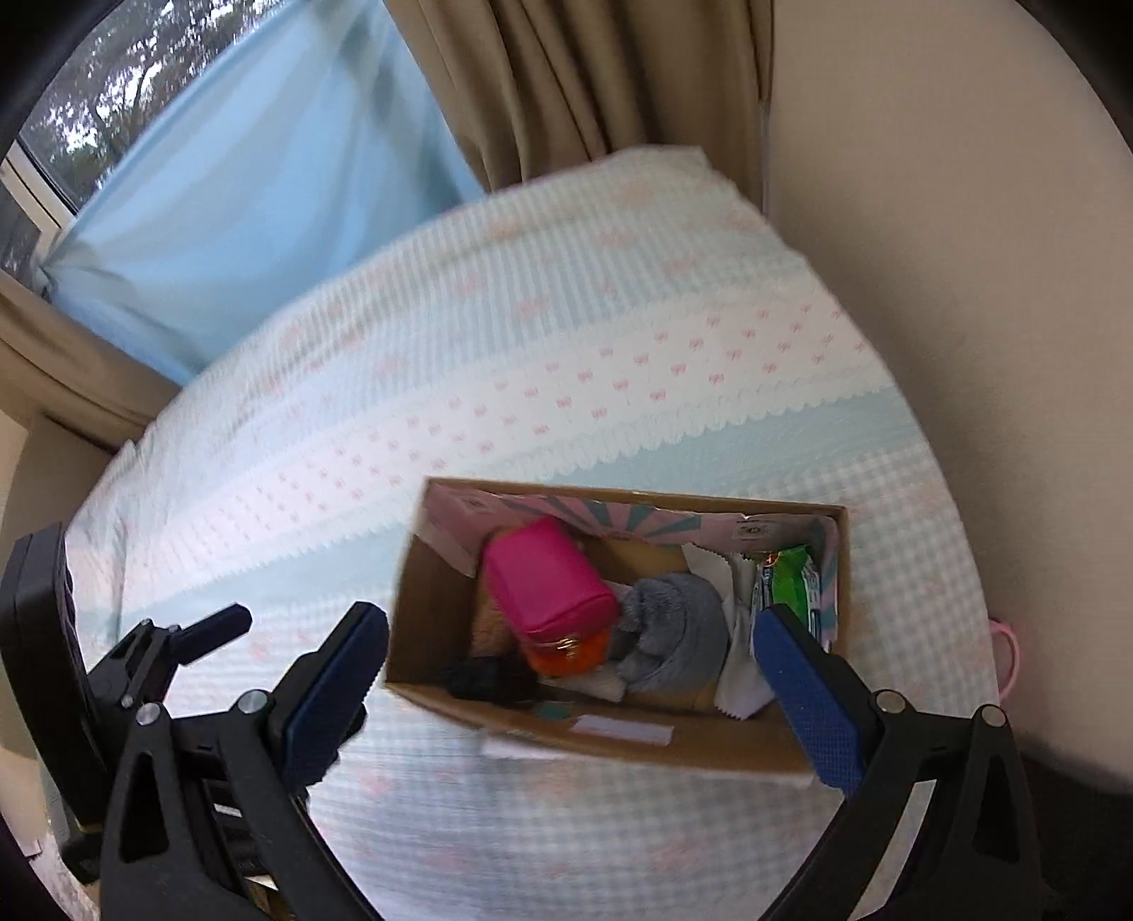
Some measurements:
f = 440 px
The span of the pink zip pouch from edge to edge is 0.07 m.
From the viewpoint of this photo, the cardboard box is 0.35 m away.
